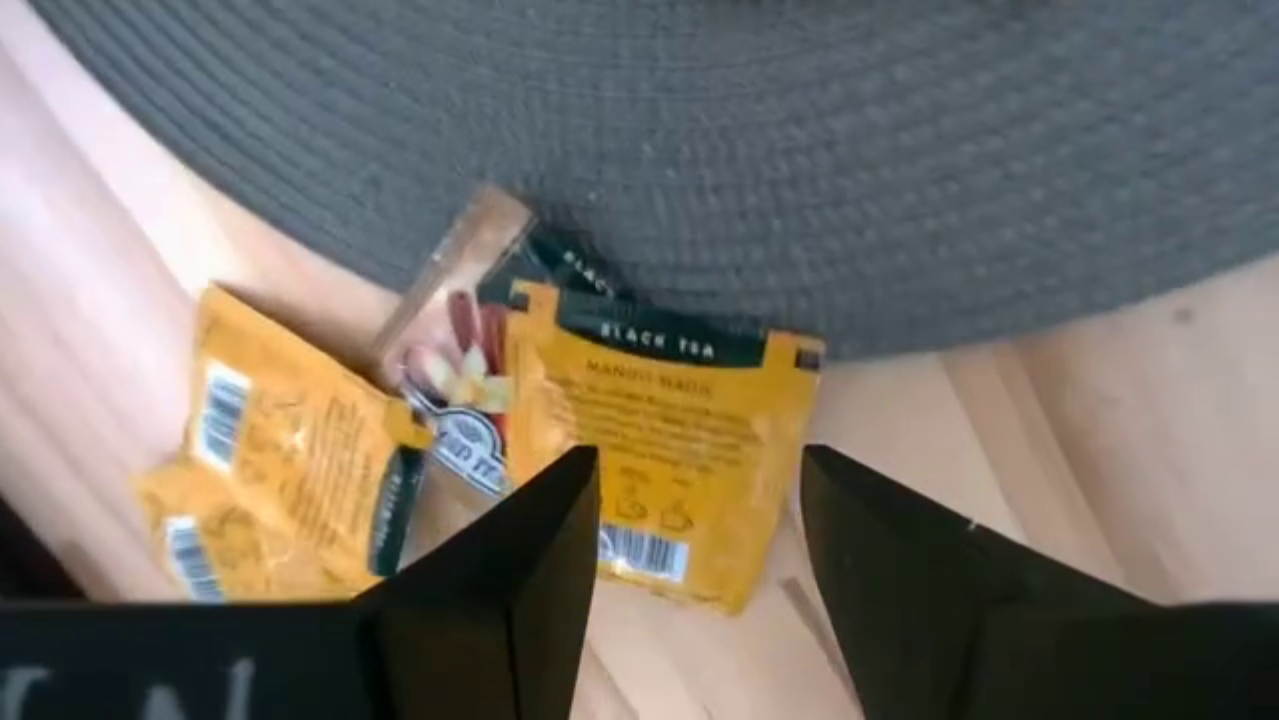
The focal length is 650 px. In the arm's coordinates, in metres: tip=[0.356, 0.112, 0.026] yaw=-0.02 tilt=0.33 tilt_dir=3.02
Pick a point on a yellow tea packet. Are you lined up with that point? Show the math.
Yellow tea packet: at (670, 461)
Spot straight below the gripper: (739, 412)
Offset right in the image ≈ -0.015 m
Offset up in the image ≈ -0.012 m
Image right, in the arm's axes = (cos(yaw), sin(yaw)) = (cos(-0.02), sin(-0.02)) = (1.000, -0.020)
Image up, in the arm's axes = (-sin(yaw), cos(yaw)) = (0.020, 1.000)
Move = offset right × image right + offset up × image up = -0.015 × (1.000, -0.020) + (-0.012) × (0.020, 1.000) = (-0.015, -0.012) m
Goal = tip + move = (0.356, 0.112) + (-0.015, -0.012) = (0.341, 0.100) m
Distance to move = √((-0.015)² + (-0.012)²) = 0.019 m
Lined up (within 0.02 m)? 0.019 < 0.02, so yes
